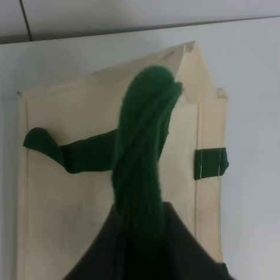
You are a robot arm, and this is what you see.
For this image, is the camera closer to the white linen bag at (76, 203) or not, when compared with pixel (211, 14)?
yes
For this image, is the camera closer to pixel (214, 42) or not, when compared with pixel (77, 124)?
no
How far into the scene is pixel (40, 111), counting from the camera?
46.2 cm
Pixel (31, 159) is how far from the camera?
44.8 cm
